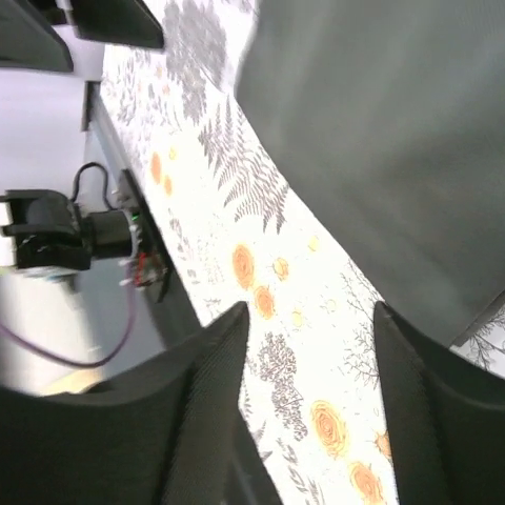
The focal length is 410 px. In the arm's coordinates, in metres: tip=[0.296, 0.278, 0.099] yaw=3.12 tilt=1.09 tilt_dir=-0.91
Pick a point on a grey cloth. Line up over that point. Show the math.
Grey cloth: at (452, 136)
Where the gripper would land: (441, 284)
Error right in the picture: about 0.005 m
Error up in the picture: about 0.069 m
Picture right, in the arm's axes = (cos(yaw), sin(yaw)) = (cos(3.12), sin(3.12)) = (-1.000, 0.022)
Picture up, in the arm's axes = (-sin(yaw), cos(yaw)) = (-0.022, -1.000)
Move = error right * picture right + error up * picture up = 0.005 * (-1.000, 0.022) + 0.069 * (-0.022, -1.000) = (-0.007, -0.069) m
New position = tip + move = (0.296, 0.278) + (-0.007, -0.069) = (0.289, 0.209) m
Distance to move = sqrt((-0.007)^2 + (-0.069)^2) = 0.069 m
Lined up already (within 0.02 m)? 0.069 >= 0.02, so no
